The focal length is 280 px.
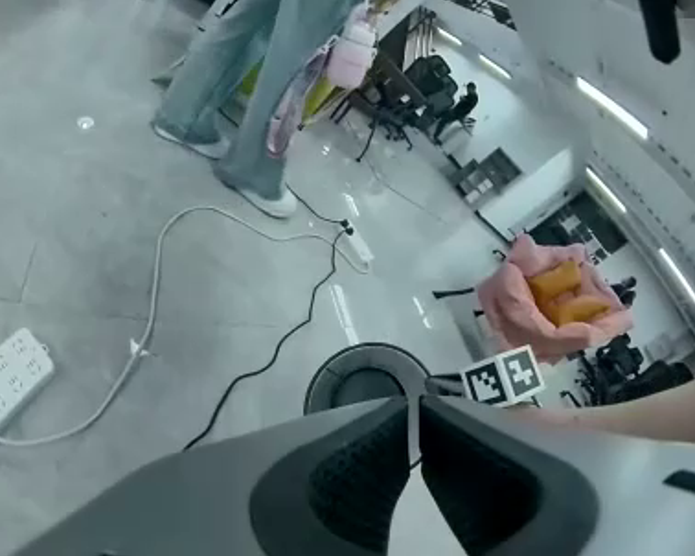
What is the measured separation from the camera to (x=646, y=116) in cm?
179.6

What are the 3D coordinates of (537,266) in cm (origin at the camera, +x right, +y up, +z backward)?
(94.9, 5.5, -118.4)

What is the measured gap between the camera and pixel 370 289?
3.624ft

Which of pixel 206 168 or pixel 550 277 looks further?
pixel 550 277

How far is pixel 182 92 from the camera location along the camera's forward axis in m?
0.773

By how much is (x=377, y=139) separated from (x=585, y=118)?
148.59 inches

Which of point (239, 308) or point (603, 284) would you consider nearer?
point (239, 308)

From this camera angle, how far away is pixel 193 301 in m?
0.631

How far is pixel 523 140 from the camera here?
4141mm

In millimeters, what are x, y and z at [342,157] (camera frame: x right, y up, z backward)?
(-51, 795, -1772)

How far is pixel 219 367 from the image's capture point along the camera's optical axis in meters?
0.584

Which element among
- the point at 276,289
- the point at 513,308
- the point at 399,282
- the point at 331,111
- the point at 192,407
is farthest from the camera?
the point at 331,111

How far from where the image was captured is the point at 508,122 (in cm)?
430.8

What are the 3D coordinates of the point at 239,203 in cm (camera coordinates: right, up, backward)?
(-35.9, 23.9, -90.4)

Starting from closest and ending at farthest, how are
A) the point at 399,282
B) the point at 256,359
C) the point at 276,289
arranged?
the point at 256,359, the point at 276,289, the point at 399,282

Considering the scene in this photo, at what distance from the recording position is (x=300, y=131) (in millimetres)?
1557

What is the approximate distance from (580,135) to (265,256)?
559.3cm

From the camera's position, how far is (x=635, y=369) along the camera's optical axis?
9.175 ft

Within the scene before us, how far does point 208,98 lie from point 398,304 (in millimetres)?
1042

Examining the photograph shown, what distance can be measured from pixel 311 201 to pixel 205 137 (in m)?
0.487

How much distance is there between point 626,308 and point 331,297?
5.043ft

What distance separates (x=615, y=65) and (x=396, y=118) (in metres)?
2.858

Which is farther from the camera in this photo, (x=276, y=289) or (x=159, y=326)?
(x=276, y=289)
